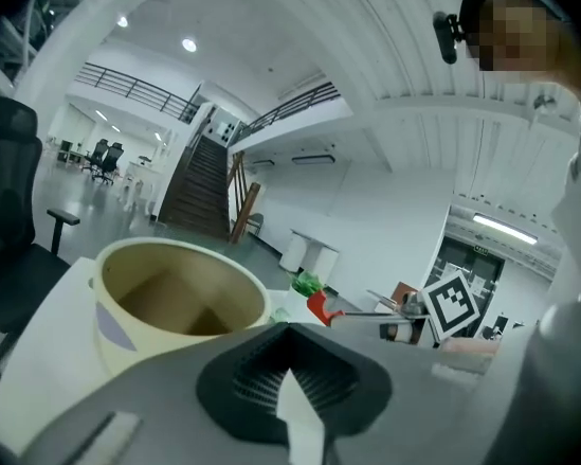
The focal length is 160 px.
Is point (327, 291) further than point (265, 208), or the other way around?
point (265, 208)

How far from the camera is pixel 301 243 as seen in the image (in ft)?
9.03

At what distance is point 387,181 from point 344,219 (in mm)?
989

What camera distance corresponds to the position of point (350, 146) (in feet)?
8.46

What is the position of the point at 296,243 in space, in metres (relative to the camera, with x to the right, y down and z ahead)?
(0.111, 0.184, 2.762)

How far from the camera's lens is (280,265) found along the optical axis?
2846 mm

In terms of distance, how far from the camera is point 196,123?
6.688 feet

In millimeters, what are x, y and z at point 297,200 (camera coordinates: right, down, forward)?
(168, -717, 3573)

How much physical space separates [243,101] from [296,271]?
5.53 meters

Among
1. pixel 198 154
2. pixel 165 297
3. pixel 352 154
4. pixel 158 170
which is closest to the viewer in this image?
pixel 165 297

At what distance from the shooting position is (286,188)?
3.92 m

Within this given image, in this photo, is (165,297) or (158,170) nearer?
(165,297)

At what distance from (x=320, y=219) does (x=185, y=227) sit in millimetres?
2438

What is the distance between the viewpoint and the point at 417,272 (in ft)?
6.00

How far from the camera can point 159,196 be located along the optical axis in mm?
2000

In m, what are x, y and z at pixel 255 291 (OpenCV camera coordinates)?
(-0.044, 0.075, 0.192)

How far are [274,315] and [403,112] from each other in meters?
2.12

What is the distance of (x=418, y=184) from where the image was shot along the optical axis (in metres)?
2.09

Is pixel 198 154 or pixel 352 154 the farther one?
pixel 198 154

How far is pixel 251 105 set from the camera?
449.5cm

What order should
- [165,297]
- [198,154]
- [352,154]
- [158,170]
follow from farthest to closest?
[198,154], [352,154], [158,170], [165,297]

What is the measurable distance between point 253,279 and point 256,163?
492.1cm

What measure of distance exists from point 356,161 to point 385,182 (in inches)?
30.74
